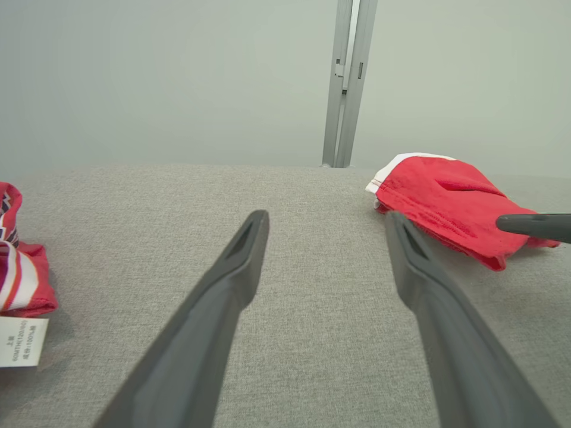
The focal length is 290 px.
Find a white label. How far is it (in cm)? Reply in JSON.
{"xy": [7, 339], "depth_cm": 14.9}
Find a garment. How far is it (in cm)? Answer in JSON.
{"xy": [10, 272], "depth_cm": 17.7}
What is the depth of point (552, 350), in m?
0.22
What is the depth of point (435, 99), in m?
0.73
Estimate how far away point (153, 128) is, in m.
0.69
